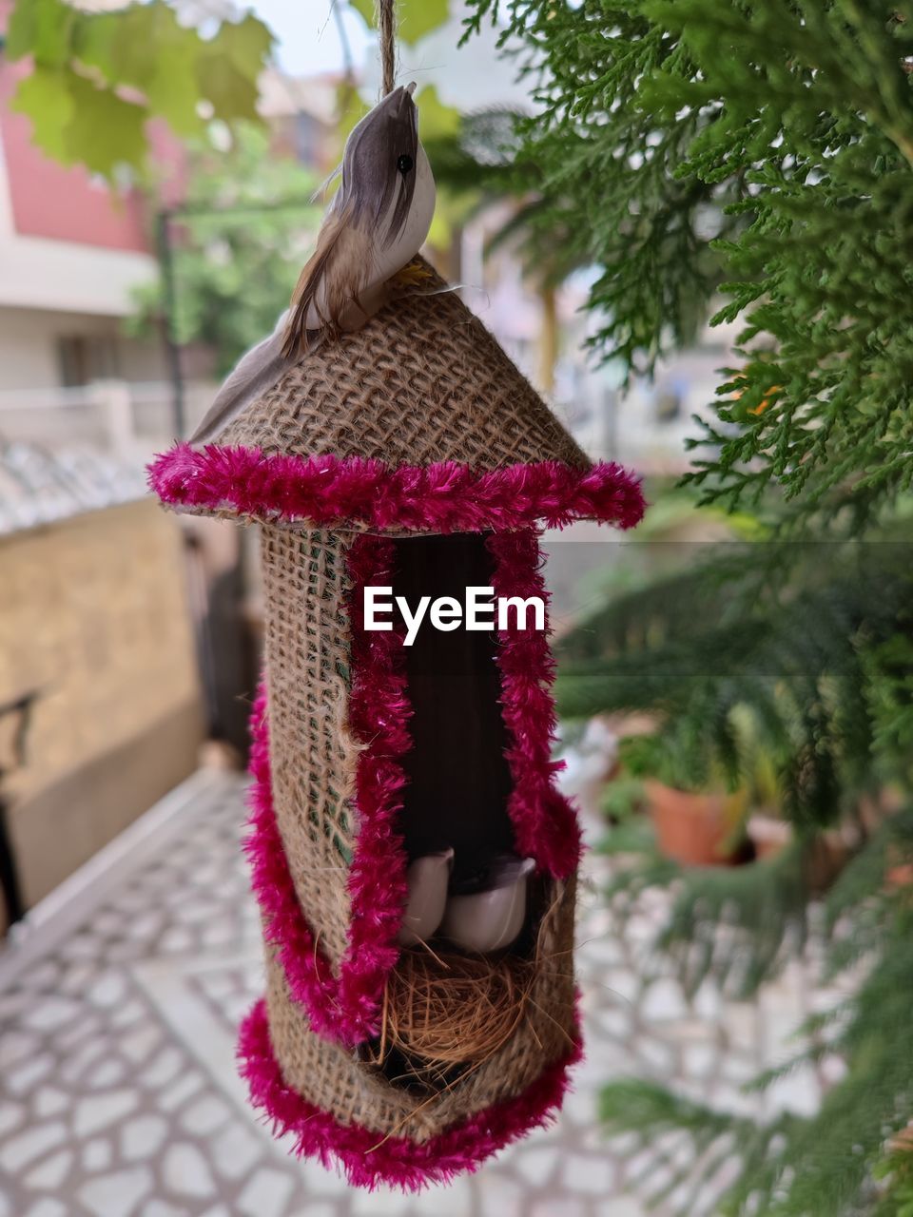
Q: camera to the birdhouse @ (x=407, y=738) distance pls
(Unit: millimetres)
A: 270 millimetres
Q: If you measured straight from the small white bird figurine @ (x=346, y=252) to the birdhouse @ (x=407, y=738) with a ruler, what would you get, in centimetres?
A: 12 centimetres
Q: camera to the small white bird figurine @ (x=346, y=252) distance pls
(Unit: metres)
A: 0.25 metres
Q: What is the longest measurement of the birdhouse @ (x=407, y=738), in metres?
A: 0.29 metres
